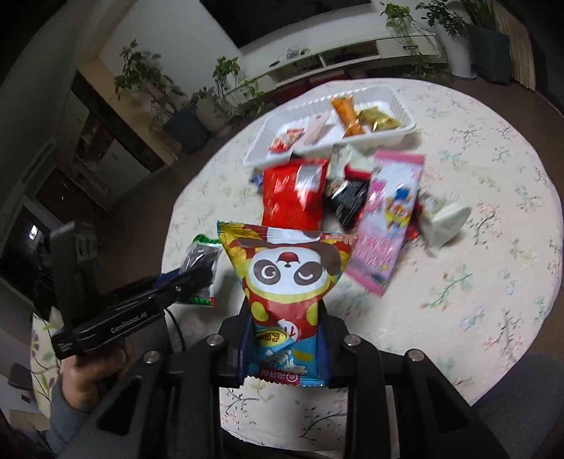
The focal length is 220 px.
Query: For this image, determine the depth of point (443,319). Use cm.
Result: About 10.7 centimeters.
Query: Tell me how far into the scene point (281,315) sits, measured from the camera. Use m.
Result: I'd estimate 0.095 meters.
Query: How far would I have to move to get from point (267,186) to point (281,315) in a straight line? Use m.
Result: Estimated: 0.136 meters.
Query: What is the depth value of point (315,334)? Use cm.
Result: Estimated at 9.3 centimeters.
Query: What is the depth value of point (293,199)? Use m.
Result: It's 0.184 meters away.
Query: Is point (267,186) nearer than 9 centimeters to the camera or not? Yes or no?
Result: no
